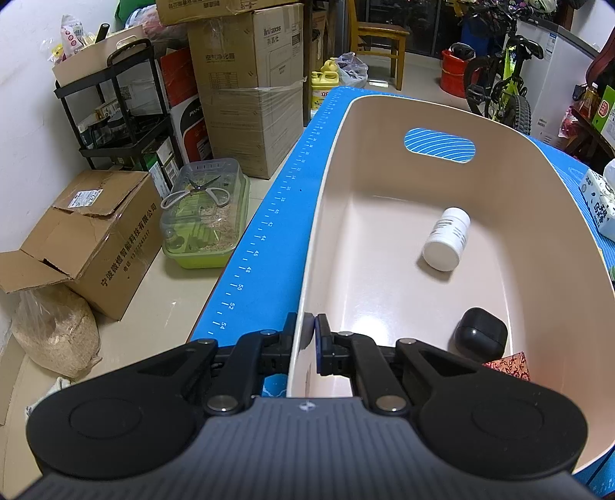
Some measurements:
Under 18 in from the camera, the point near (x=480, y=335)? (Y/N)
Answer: Y.
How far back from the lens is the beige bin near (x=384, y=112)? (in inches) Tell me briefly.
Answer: Looks like 9.8 in.
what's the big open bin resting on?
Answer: it's resting on a bright blue surface.
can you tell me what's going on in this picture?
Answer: a black gripper is at the edge of a big pale bin holding a few small items, in a cluttered room with cardboard boxes around.
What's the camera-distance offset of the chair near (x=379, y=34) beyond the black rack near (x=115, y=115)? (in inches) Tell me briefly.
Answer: 26.1 in more distance.
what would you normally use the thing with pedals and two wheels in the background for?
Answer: it's used for riding around.
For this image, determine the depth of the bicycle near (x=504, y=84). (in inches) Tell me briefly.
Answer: Estimated at 28.6 in.
